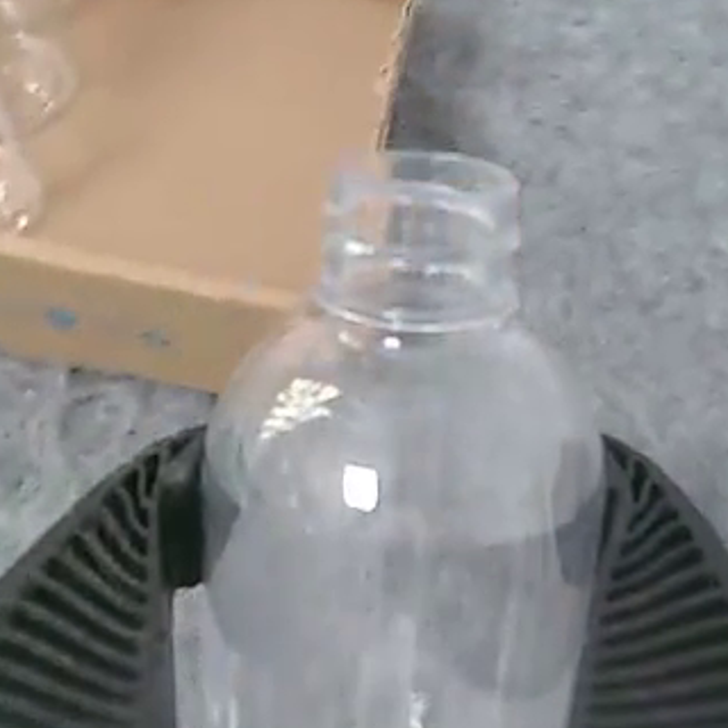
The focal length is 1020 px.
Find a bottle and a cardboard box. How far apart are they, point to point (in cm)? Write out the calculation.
Bottle: pixel (403, 472), depth ≈ 10.9 cm
Cardboard box: pixel (235, 39), depth ≈ 32.3 cm
Difference across the image ≈ 11.1 cm
Depth difference = 32.3 - 10.9 = 21.4 cm
Total distance = √(difference across the image² + depth difference²) = √(11.1² + 21.4²) = 24.1 cm
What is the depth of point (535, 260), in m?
0.289
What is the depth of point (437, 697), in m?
0.113
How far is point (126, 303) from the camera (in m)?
0.223
